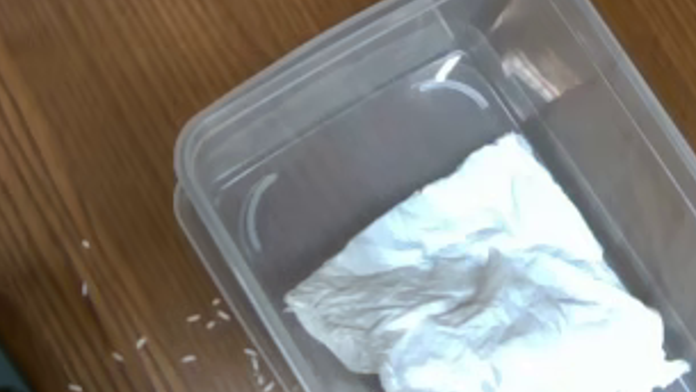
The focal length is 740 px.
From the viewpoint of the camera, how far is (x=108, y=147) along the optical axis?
0.370 m

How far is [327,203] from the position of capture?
37.9 centimetres

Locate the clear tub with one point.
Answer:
(325, 178)

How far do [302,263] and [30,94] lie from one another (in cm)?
15.6

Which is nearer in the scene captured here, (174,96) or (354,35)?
(354,35)

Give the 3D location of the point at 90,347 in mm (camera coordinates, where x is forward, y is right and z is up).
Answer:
(352, -118, -70)

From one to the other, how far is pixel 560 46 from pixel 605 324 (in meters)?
0.138

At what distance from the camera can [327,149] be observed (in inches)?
15.07

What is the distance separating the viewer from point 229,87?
1.267ft

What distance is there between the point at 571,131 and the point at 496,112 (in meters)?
0.045

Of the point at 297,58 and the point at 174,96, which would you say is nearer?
the point at 297,58

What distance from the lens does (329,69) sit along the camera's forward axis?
0.996ft

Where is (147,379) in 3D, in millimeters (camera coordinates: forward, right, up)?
(354, -92, -85)

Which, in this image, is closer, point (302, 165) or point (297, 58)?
point (297, 58)

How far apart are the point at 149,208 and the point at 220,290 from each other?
5.3 centimetres

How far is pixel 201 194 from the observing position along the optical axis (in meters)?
0.275

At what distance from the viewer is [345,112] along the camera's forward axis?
0.386 m

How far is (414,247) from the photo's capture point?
352 mm
